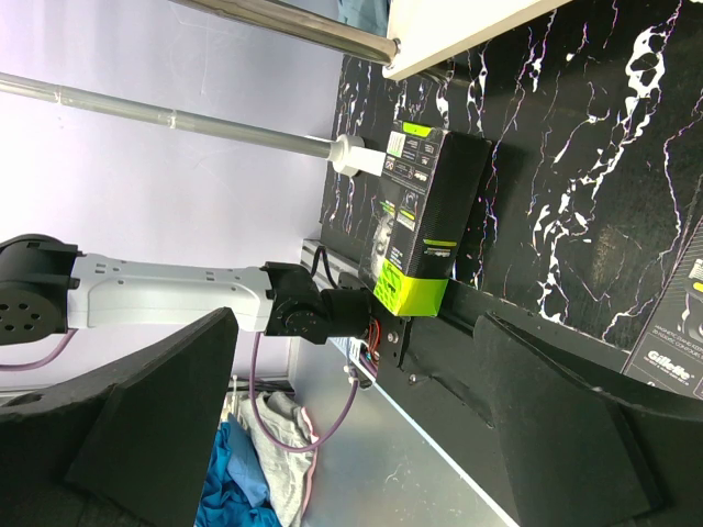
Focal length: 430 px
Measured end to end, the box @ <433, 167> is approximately 17.8 cm.
